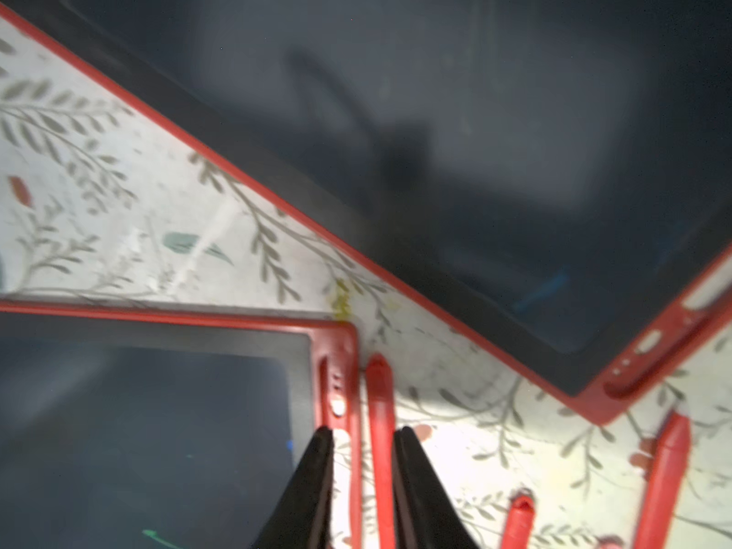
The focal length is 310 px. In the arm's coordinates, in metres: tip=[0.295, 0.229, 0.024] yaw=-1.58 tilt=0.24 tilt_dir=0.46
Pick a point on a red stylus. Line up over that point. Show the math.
Red stylus: pixel (379, 394)
Going straight down, the gripper lands at: (373, 415)
Gap right in the picture ≈ 0.002 m
Gap up in the picture ≈ 0.008 m
Picture right, in the arm's axes = (cos(yaw), sin(yaw)) = (cos(-1.58), sin(-1.58)) = (-0.009, -1.000)
Picture up, in the arm's axes = (-sin(yaw), cos(yaw)) = (1.000, -0.009)
Move = gap right × picture right + gap up × picture up = 0.002 × (-0.009, -1.000) + 0.008 × (1.000, -0.009) = (0.008, -0.002) m
Goal = tip + move = (0.295, 0.229) + (0.008, -0.002) = (0.303, 0.227) m
Length of the move = √(0.008² + (-0.002)²) = 0.008 m
Lined up before the move (within 0.02 m)? 0.008 < 0.02, so yes
